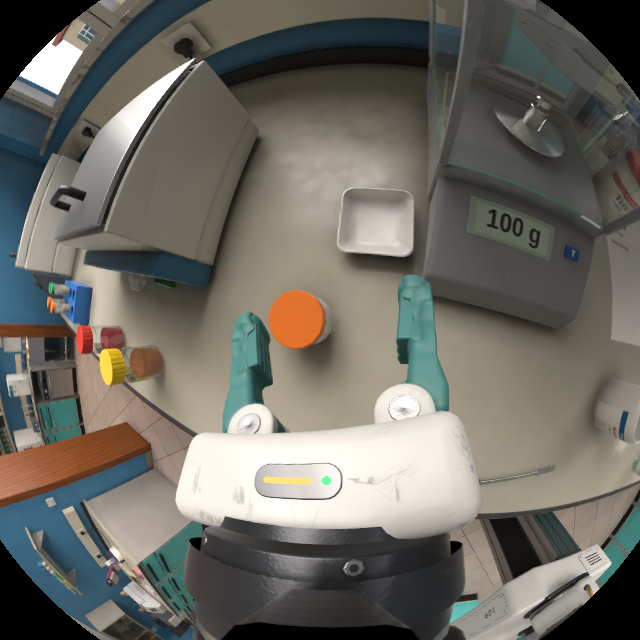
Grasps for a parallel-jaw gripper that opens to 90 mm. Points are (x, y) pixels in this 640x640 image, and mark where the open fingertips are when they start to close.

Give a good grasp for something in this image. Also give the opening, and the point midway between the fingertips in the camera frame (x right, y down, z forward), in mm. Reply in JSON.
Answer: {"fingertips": [[338, 223], [417, 228]], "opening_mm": 90, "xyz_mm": [64, -105, 239]}

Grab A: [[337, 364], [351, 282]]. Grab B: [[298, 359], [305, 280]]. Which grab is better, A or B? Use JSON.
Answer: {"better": "B", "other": "slips"}

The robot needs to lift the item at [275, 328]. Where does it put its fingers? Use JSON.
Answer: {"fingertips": [[303, 355], [308, 284]]}

